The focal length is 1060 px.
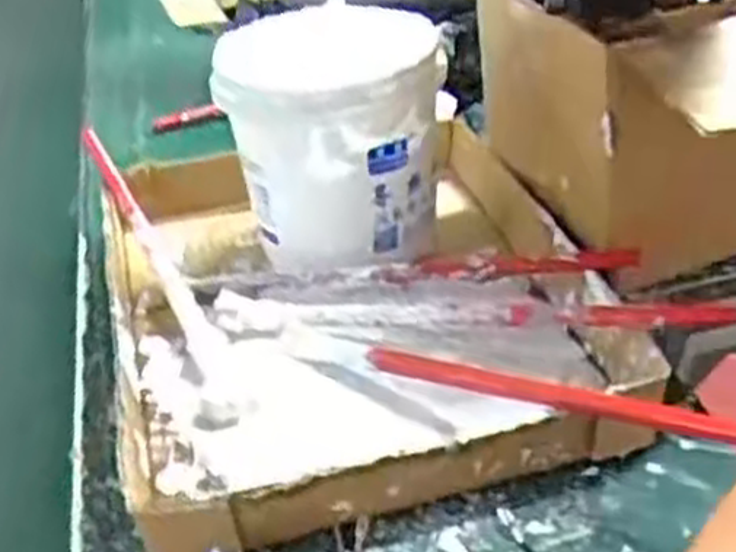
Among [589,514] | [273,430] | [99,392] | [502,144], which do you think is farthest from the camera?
[502,144]

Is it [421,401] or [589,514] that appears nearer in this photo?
[589,514]

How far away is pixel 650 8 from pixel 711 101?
0.224ft

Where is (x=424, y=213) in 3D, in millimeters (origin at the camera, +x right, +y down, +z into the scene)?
(33, -36, 612)

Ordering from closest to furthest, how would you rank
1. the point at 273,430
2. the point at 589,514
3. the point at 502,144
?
the point at 589,514
the point at 273,430
the point at 502,144

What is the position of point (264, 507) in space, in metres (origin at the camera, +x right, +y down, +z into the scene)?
(-0.041, 0.092, 0.424)

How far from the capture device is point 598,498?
442mm

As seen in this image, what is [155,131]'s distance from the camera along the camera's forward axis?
829 mm

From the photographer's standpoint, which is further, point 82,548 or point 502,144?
point 502,144

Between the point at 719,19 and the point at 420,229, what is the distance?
20.5 centimetres

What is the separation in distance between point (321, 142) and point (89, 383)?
17.5cm

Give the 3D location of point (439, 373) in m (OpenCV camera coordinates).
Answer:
(0.033, 0.045, 0.484)

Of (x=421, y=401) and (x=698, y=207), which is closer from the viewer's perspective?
(x=421, y=401)

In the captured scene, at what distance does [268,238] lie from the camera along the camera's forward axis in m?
0.618

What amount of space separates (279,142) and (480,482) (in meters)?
0.219

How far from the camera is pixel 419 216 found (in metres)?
0.606

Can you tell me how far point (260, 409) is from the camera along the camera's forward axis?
1.660ft

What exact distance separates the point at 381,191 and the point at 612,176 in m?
0.132

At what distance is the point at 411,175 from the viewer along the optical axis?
1.938 feet

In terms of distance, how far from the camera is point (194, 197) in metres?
0.688

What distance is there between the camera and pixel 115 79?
963 mm

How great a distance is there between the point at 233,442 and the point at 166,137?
382mm

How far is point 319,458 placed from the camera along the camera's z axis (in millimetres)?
490
